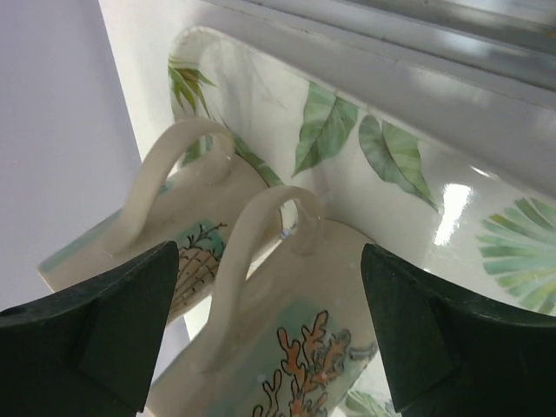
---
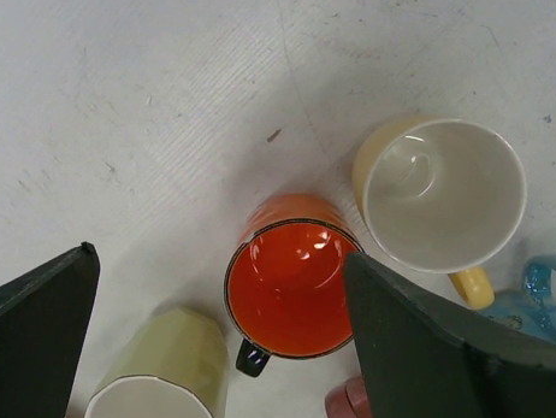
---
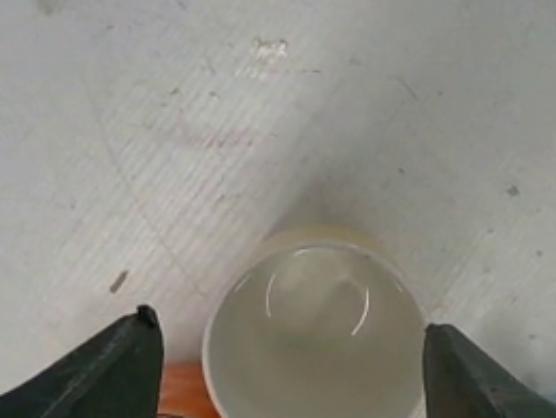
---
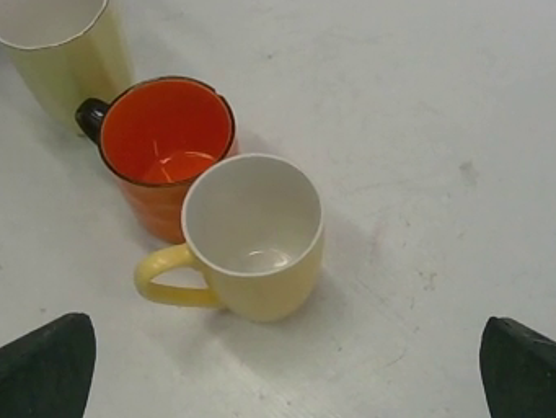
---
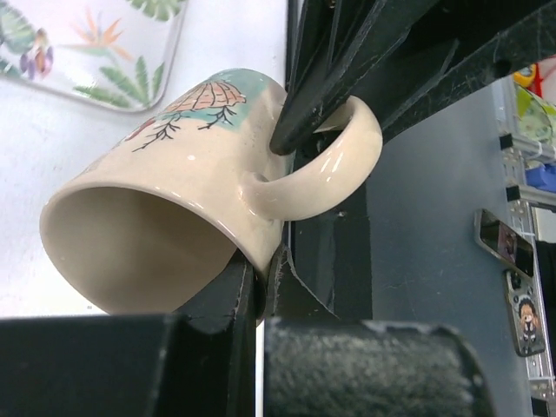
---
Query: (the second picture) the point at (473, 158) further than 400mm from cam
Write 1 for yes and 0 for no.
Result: 0
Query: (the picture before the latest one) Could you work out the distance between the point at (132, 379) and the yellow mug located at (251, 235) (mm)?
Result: around 124mm
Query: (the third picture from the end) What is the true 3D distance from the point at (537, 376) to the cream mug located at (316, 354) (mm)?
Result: around 105mm
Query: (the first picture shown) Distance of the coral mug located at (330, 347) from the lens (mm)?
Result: around 161mm
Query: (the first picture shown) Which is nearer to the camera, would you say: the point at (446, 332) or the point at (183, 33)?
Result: the point at (446, 332)
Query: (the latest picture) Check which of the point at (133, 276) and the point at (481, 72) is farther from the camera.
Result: the point at (133, 276)
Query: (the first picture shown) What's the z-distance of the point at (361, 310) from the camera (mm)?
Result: around 172mm
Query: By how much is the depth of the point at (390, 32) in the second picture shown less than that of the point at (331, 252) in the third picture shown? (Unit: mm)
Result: 60mm
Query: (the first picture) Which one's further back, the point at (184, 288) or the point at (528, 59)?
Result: the point at (184, 288)
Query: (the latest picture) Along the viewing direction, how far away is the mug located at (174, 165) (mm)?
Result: around 113mm
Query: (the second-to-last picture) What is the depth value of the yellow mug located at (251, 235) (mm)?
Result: around 444mm
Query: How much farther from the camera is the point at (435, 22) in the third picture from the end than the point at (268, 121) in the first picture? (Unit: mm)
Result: 161mm
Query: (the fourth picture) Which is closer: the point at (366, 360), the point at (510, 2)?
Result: the point at (366, 360)
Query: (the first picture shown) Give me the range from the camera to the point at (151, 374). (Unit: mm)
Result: around 118mm
